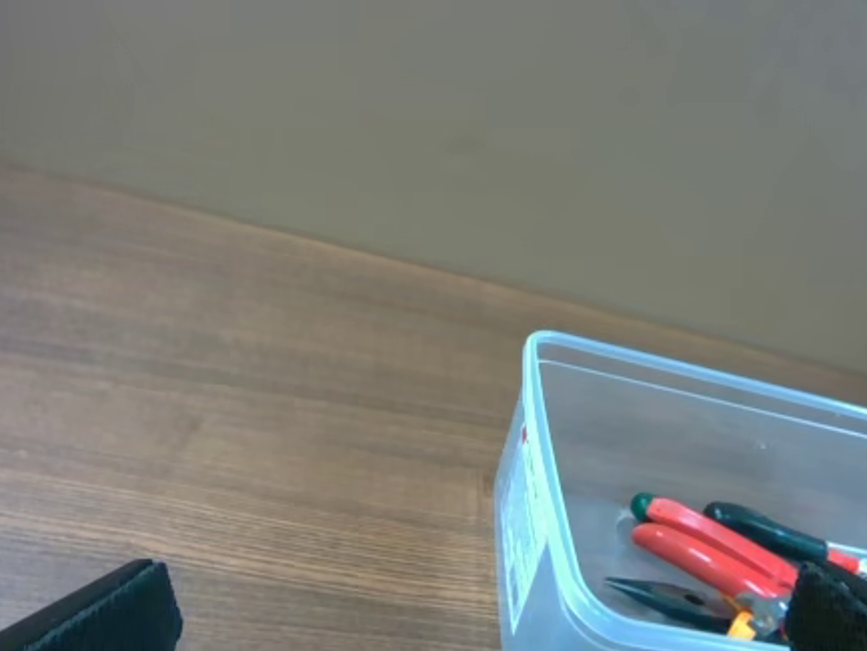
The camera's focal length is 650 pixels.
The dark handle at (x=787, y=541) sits 33.1 centimeters from the gripper's fingertips.
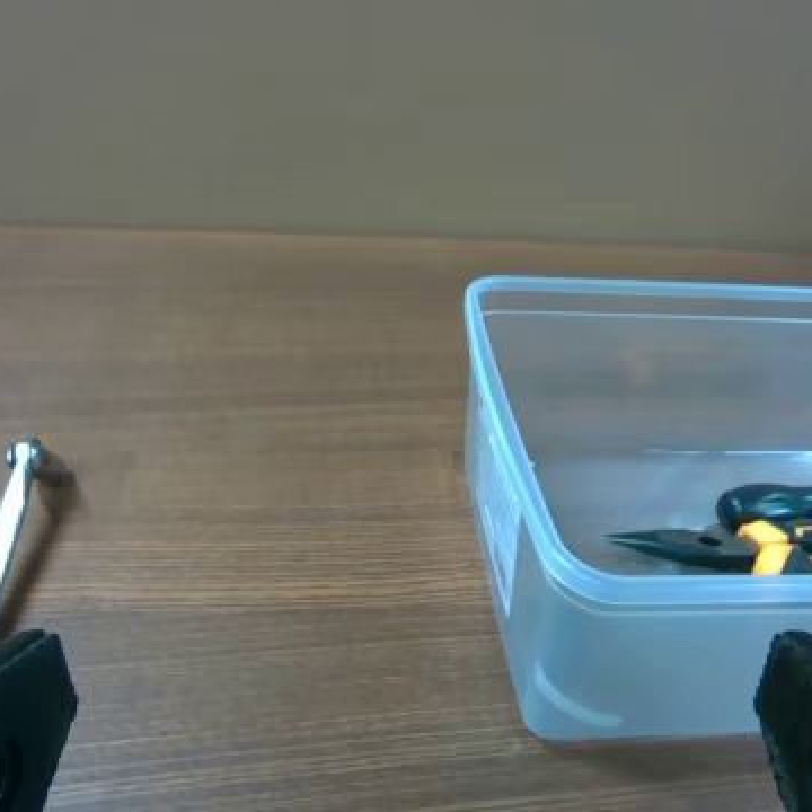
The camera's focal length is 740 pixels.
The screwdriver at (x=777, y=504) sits 29.9 centimeters from the gripper's fingertips.
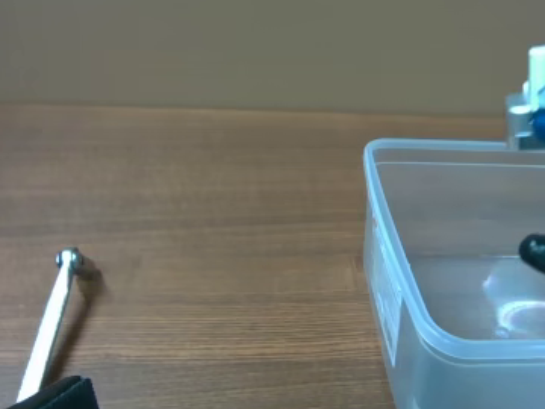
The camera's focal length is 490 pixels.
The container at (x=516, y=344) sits 12.9 centimeters from the gripper's fingertips.
